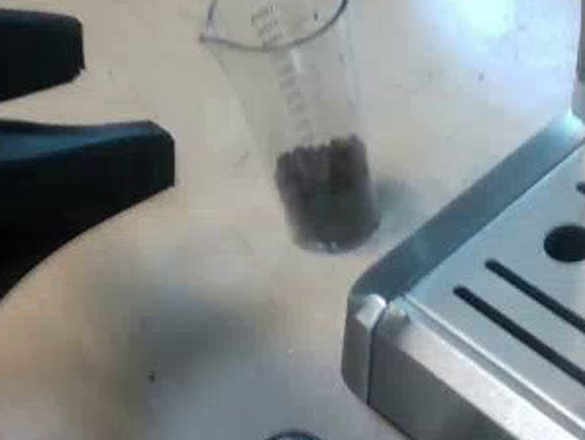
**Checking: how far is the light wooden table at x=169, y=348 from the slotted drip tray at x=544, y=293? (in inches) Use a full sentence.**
The estimated distance from the slotted drip tray at x=544, y=293 to the light wooden table at x=169, y=348 is 6.5 inches.

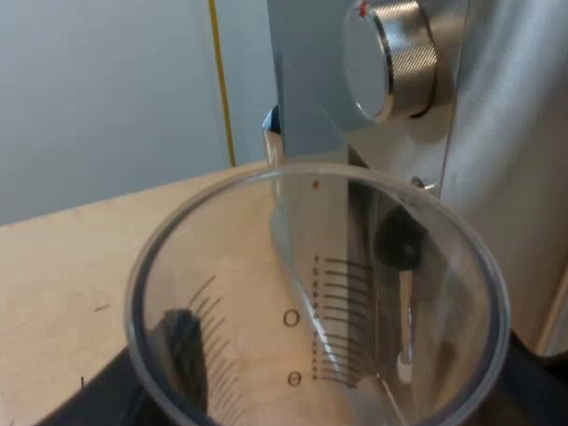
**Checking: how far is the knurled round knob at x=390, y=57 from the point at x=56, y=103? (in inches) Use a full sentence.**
The estimated distance from the point at x=56, y=103 to the knurled round knob at x=390, y=57 is 36.1 inches.

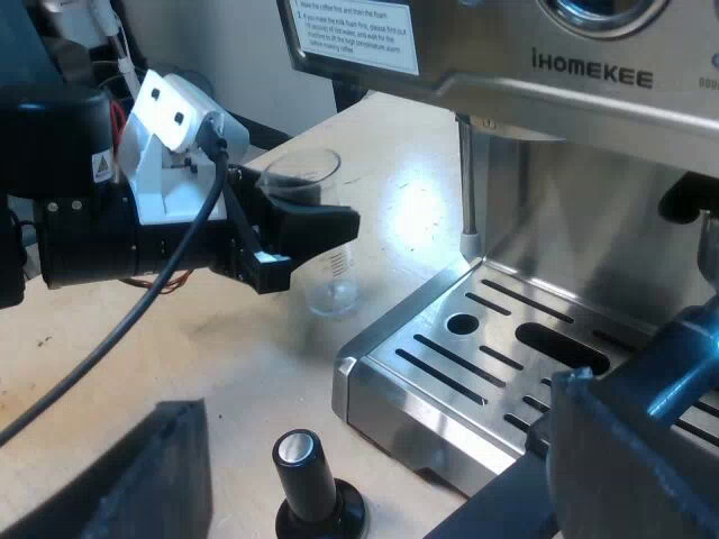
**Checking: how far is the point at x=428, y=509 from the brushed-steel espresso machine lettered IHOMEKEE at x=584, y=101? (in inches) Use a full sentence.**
The estimated distance from the brushed-steel espresso machine lettered IHOMEKEE at x=584, y=101 to the point at x=428, y=509 is 9.9 inches.

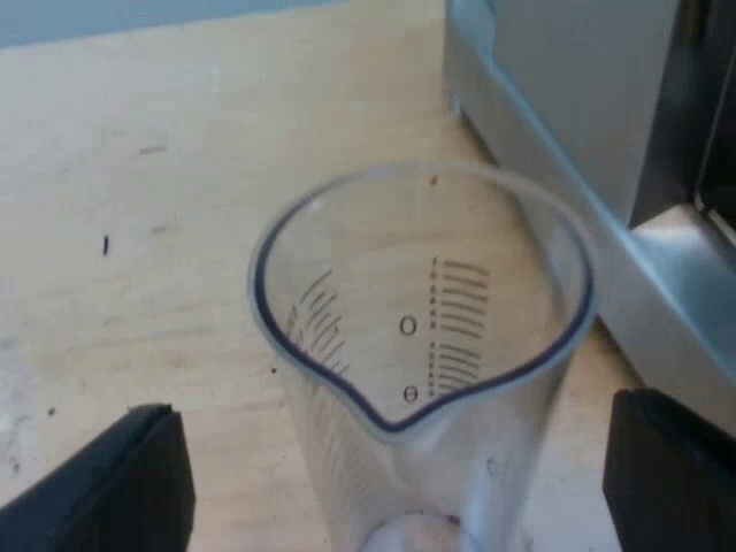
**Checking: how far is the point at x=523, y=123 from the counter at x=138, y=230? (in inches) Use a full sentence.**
The estimated distance from the counter at x=138, y=230 to the point at x=523, y=123 is 6.4 inches.

